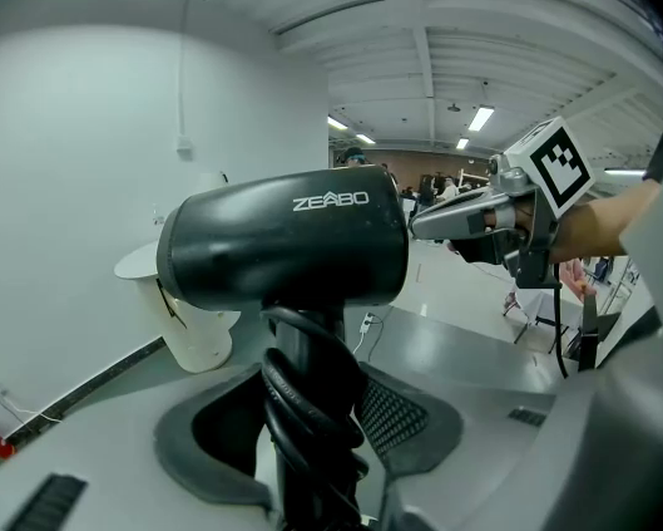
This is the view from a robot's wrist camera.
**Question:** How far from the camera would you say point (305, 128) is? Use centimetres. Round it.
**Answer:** 190

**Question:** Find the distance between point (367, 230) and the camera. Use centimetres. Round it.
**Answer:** 9

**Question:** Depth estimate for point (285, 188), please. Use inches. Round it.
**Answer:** 4

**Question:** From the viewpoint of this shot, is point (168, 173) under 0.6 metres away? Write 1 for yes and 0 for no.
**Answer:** 0

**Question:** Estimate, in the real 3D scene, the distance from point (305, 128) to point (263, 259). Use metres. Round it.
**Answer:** 2.40

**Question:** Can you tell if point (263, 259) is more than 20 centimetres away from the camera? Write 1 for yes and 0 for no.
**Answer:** 0

